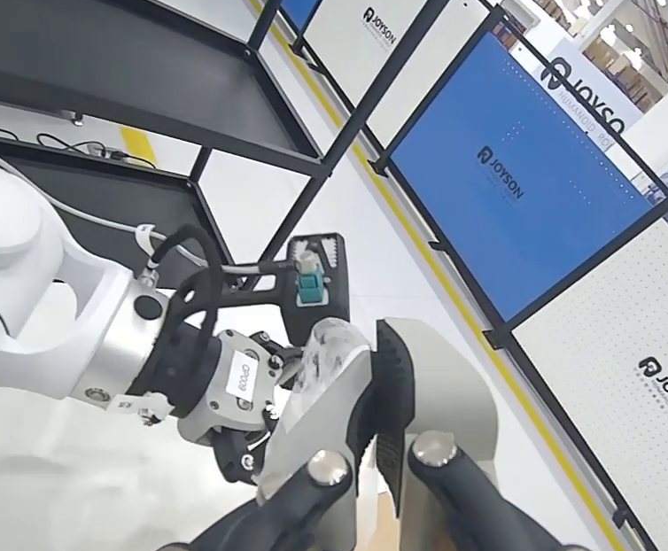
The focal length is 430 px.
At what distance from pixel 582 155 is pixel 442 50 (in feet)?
3.60

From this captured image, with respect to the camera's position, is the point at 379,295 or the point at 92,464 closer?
the point at 92,464

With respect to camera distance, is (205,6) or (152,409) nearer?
(152,409)

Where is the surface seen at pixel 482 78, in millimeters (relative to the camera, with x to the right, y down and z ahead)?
(837, -1122, 2520)

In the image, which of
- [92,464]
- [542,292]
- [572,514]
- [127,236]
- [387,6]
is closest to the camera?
[92,464]

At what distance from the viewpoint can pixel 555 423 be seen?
2.17 meters

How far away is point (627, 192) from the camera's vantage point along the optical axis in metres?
1.95

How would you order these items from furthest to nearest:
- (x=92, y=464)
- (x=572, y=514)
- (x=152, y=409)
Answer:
(x=572, y=514) > (x=92, y=464) > (x=152, y=409)

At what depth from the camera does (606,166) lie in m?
2.02

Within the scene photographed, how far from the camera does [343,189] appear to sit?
2500 millimetres

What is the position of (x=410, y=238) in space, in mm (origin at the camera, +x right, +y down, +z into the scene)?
(432, -188, 2589)

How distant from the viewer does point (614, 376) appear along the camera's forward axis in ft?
6.42

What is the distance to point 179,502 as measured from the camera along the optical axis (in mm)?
434

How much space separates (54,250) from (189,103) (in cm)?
47.8

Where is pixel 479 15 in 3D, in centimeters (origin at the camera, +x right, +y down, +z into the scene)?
(81.1, -146.8, 250.2)

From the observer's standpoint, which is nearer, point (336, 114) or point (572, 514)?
point (572, 514)

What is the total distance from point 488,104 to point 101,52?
7.526 feet

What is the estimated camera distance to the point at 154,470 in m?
0.44

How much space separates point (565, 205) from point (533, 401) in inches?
42.28

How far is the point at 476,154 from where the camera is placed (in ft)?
8.35

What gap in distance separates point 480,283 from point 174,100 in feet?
7.12

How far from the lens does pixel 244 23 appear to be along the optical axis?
3.18m

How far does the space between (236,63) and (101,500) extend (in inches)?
30.63
